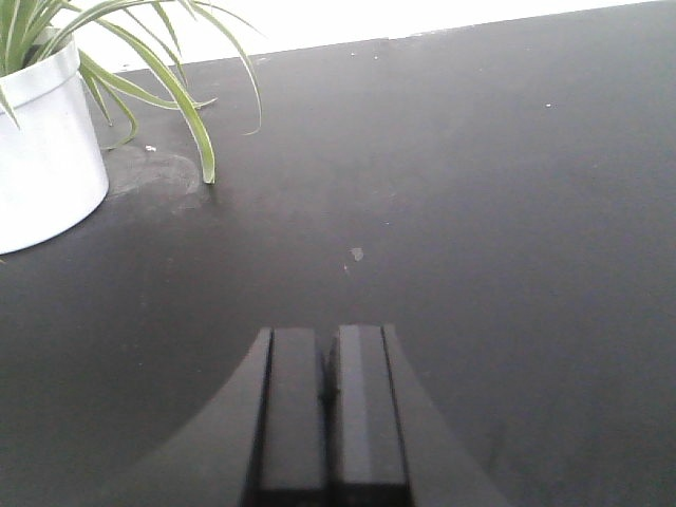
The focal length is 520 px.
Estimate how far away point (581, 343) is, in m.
0.270
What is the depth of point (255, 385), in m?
0.093
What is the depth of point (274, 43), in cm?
75.4
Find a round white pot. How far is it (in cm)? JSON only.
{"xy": [53, 171], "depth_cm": 39.8}
